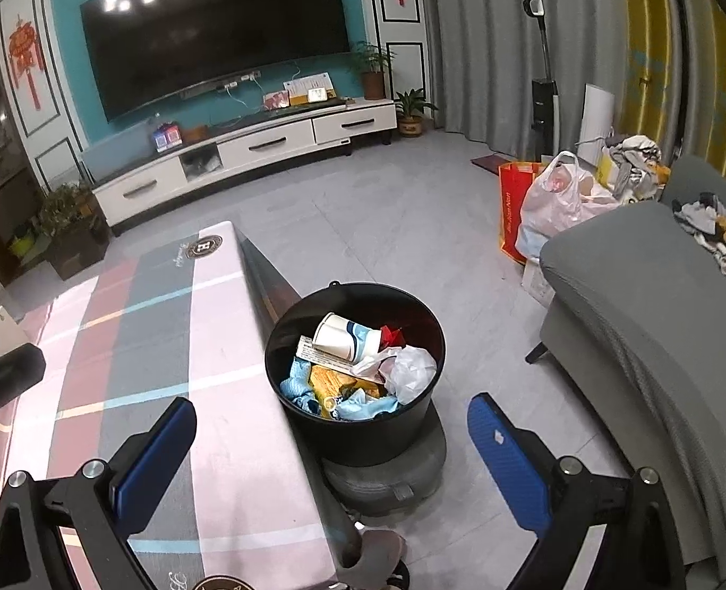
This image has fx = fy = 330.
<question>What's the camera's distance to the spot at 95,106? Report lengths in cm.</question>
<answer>128.9 cm</answer>
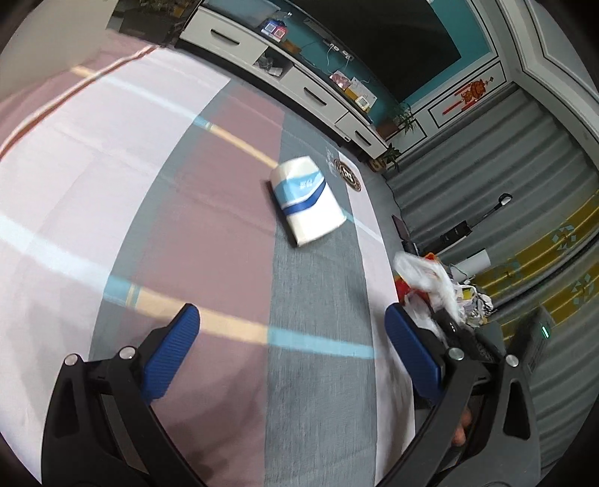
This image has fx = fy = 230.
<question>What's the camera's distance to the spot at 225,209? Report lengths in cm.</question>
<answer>19.7 cm</answer>
